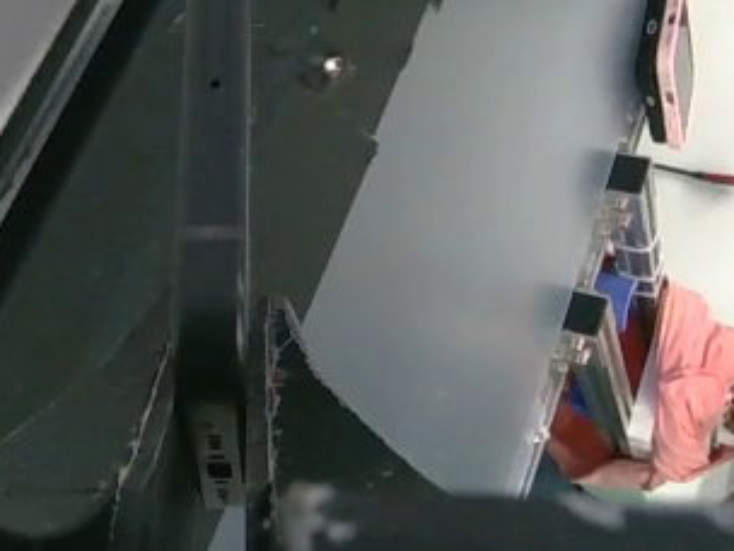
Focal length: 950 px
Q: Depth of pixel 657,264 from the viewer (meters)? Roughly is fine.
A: 0.85 m.
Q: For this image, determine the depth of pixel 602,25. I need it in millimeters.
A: 624 mm.
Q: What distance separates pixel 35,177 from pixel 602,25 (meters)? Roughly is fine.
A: 0.50 m.
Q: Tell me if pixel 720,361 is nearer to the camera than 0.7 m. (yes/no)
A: No.
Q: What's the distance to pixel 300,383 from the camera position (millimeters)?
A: 104 mm.
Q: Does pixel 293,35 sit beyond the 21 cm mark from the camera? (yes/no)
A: Yes.
